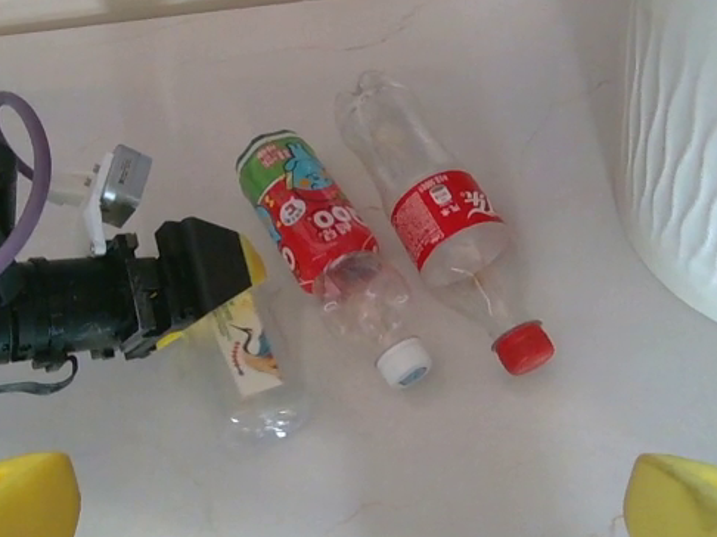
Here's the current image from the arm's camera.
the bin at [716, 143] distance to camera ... 21.2 cm.
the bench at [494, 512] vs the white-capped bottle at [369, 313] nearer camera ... The bench.
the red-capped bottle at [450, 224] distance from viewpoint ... 34.7 cm.
